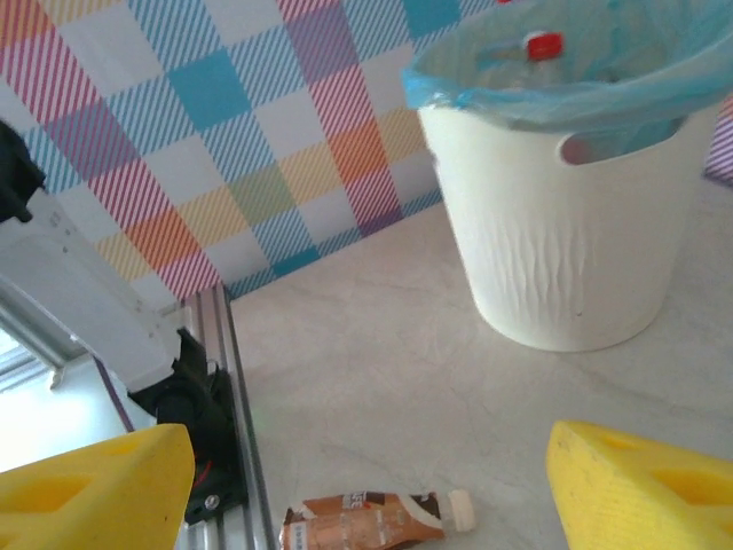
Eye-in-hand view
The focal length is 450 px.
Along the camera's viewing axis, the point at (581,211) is 37 cm out.
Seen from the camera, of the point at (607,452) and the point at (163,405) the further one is the point at (163,405).
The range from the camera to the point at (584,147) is 33 cm.
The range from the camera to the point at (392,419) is 50 cm.
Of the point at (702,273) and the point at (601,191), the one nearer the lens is the point at (601,191).
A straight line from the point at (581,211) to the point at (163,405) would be 43 cm long.
